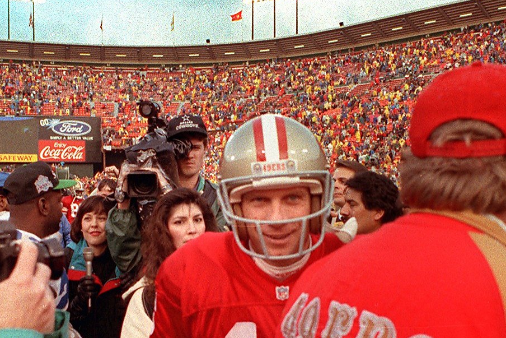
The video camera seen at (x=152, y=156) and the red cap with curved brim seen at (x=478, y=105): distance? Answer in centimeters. Close to 155.2 cm.
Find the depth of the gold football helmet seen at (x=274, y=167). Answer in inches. It's about 58.2 in away.
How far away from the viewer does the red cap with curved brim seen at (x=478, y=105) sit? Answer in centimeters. The camera is 109.3 cm from the red cap with curved brim seen at (x=478, y=105).
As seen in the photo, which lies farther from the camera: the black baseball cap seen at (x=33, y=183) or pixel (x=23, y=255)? The black baseball cap seen at (x=33, y=183) is the farther one.
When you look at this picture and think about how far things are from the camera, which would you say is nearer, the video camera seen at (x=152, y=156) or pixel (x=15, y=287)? Pixel (x=15, y=287).
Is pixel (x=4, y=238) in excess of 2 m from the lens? nope
